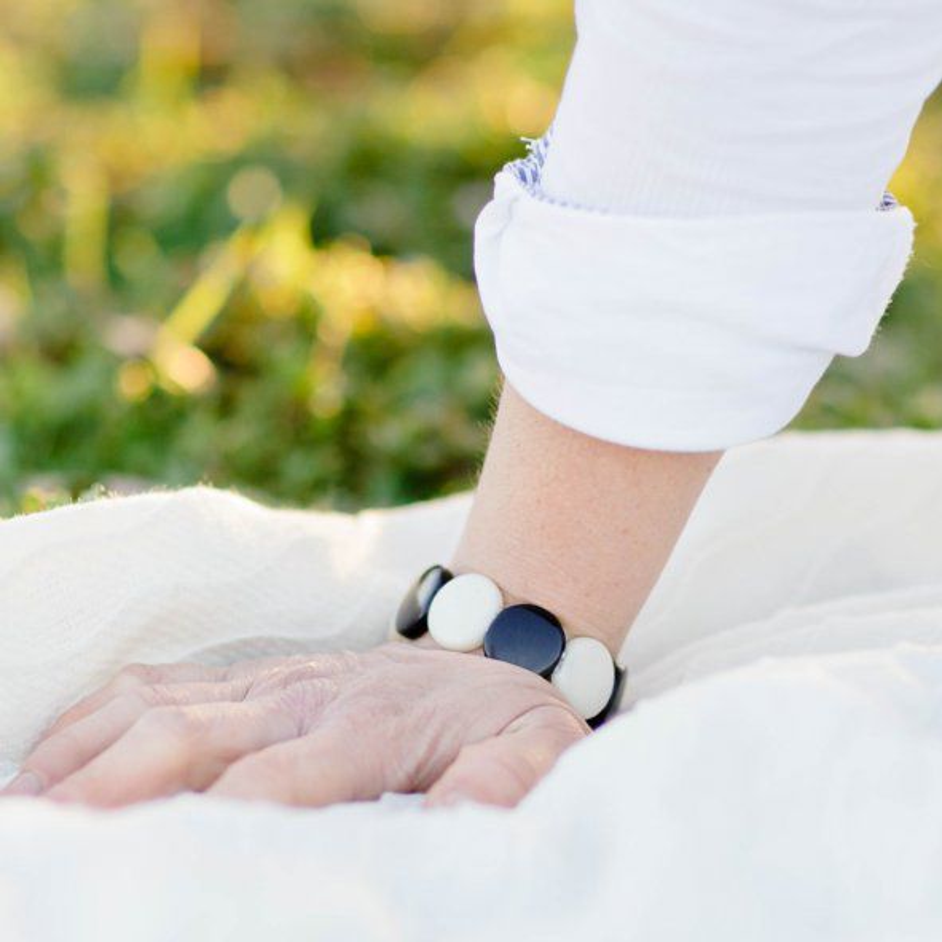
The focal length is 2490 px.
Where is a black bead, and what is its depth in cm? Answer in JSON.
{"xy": [526, 639], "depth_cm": 76.5}
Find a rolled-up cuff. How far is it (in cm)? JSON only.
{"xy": [679, 311], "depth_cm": 72.7}
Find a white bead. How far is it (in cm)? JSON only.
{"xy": [585, 676], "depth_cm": 77.1}
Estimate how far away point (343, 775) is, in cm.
69.3
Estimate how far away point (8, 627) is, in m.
0.751
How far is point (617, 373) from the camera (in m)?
0.734
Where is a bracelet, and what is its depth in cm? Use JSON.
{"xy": [512, 638], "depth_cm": 76.5}
